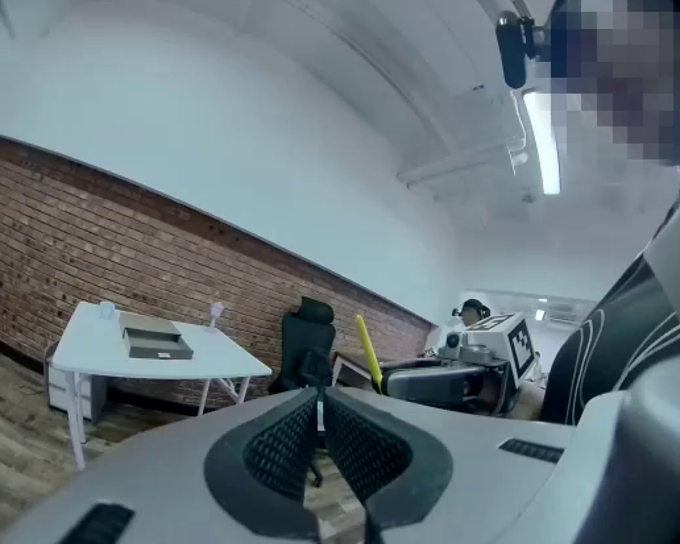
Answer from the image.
- Which is closer: point (370,423), point (488,192)?
- point (370,423)
- How far is point (312,260) from where the picture was taken?
- about 1.5 m
- How far away from the viewer does point (493,277) sit?
- about 2.8 m
